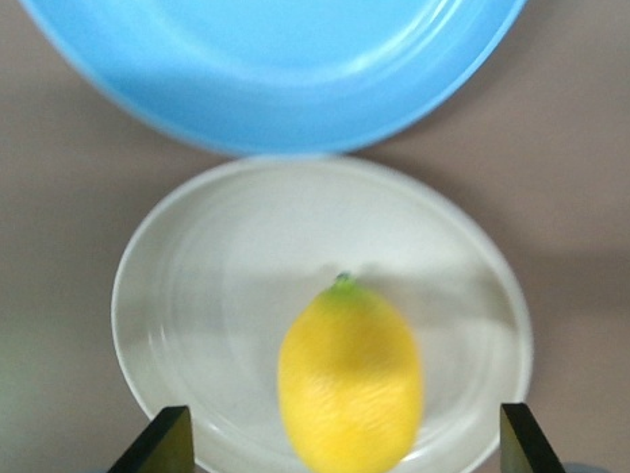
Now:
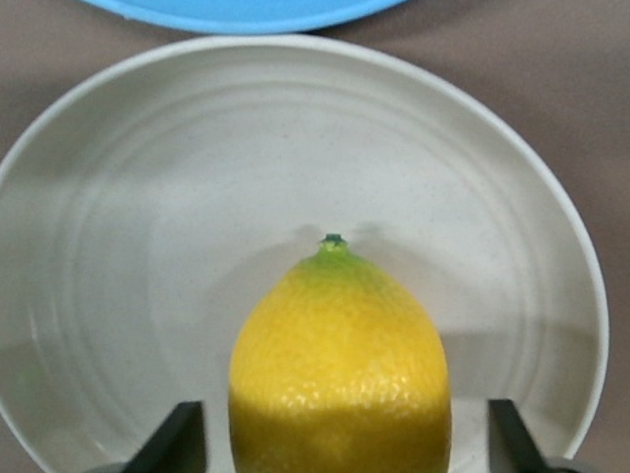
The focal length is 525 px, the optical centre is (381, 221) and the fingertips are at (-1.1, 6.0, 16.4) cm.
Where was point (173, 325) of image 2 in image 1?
[238, 328]
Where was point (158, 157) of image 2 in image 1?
[228, 222]
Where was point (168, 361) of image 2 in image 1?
[234, 353]
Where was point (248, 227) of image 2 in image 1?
[289, 265]
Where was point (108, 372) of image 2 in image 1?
[195, 360]
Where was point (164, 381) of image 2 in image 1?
[231, 366]
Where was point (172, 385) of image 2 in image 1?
[237, 369]
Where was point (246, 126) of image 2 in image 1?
[286, 204]
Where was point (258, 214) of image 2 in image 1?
[296, 256]
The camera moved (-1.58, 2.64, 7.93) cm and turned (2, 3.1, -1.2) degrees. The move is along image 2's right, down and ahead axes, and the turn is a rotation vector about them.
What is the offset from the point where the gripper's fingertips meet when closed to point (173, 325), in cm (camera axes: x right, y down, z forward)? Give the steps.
In image 1: (238, 328)
Lens distortion: small
Corrected for the turn = (238, 328) rotated by (-2, -3.1, 1.2) degrees = (203, 346)
Disparity in x = 203 − 173 = 30 px
Pixels from centre = 203 − 381 = -178 px
Depth = (focal length × move right − pixels from centre × move ahead) / disparity = (525 × (-1.58) − (-178) × 7.93) / 30 = (-829.5 − (-1411.54)) / 30 = 582.04 / 30 = 19.4 cm
Right of the camera = (x − centre x) × depth / focal length = (173 − 381) × 19.4 / 525 = -7.7 cm
Down from the camera = (y − centre y) × depth / focal length = (325 − 221) × 19.4 / 525 = 3.8 cm
Offset = (right, down, depth) − fingertips = (-7.7, 3.8, 19.4) − (-1.1, 6.0, 16.4) = (-6.6, -2.2, 3.0) cm
Between the fingers? no
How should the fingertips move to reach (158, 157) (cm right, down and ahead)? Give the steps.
In image 1: (228, 222)
Lens distortion: small
Corrected for the turn = (228, 222) rotated by (-2, -3.1, 1.2) degrees = (196, 237)
Disparity in y = 237 − 157 = 80 px
Pixels from centre = 237 − 221 = 16 px
Depth = (focal length × move down − pixels from centre × move ahead) / disparity = (525 × 2.64 − 16 × 7.93) / 80 = (1386 − 126.88) / 80 = 1259.12 / 80 = 15.7 cm
Right of the camera = (x − centre x) × depth / focal length = (158 − 381) × 15.7 / 525 = -6.7 cm
Down from the camera = (y − centre y) × depth / focal length = (157 − 221) × 15.7 / 525 = -1.9 cm
Offset = (right, down, depth) − fingertips = (-6.7, -1.9, 15.7) − (-1.1, 6.0, 16.4) = (-5.6, -7.9, -0.7) cm
Between the fingers? no
